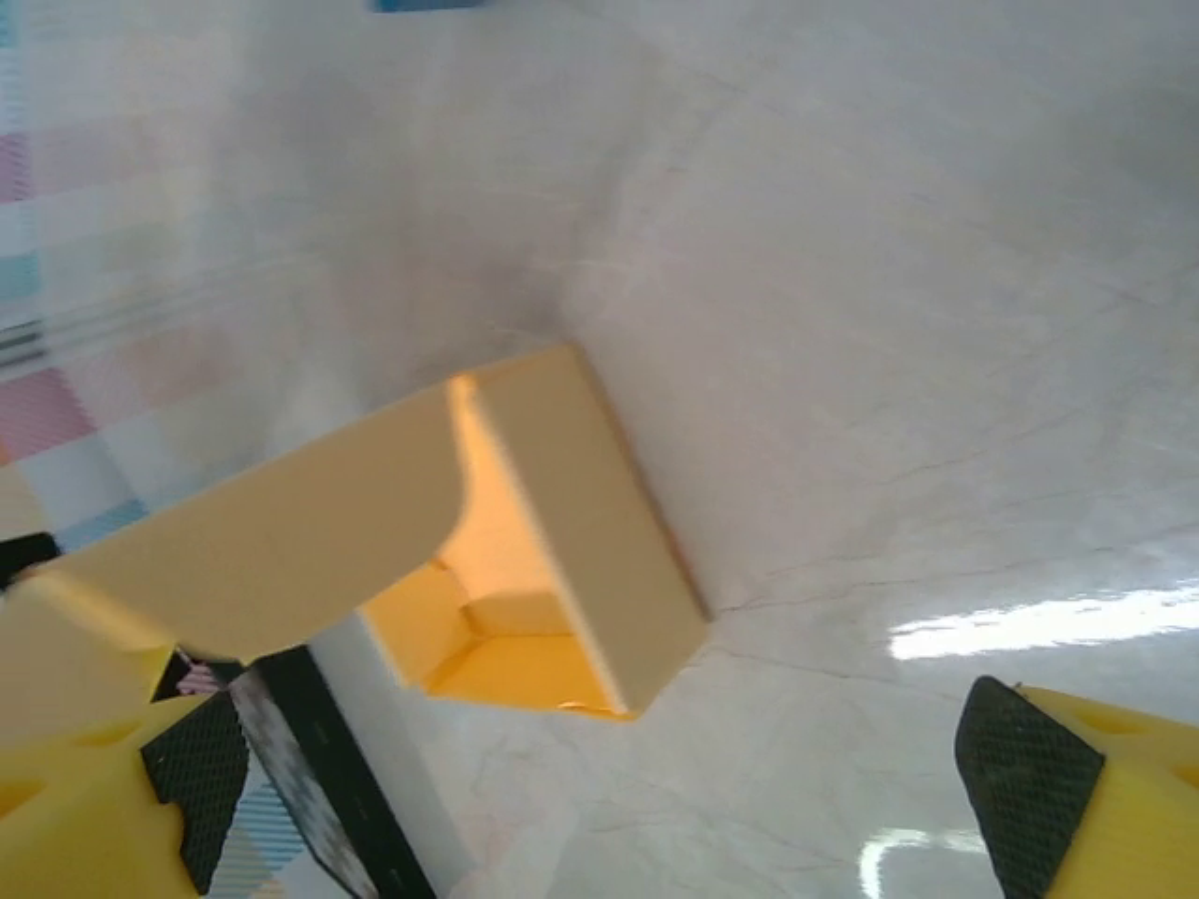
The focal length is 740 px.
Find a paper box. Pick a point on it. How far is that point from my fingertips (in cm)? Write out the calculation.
Where the fingertips would meet: pixel (602, 729), depth ≈ 9.3 cm
Paper box: pixel (600, 504), depth ≈ 21.5 cm
Forward = object depth − fingertip depth = 21.5 − 9.3 = 12.2 cm
Right of the fingertips ≈ 0.1 cm
Down from the fingertips ≈ -2.0 cm
Total distance = √(forward² + right² + down²) = √(12.2² + 0.1² + (-2.0)²) = 12.4 cm
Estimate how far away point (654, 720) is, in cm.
28.1
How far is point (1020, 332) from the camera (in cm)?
13.8
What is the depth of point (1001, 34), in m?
0.120
